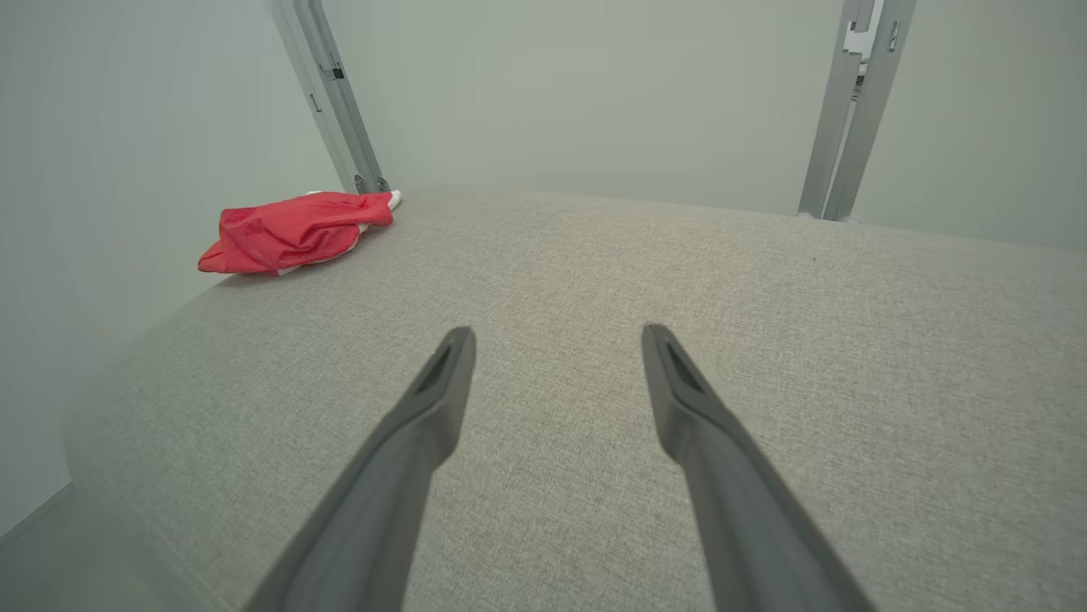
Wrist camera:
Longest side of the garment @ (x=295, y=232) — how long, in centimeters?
Around 20.9 cm long.
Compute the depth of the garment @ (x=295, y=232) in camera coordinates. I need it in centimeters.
I'd say 40.3 cm.
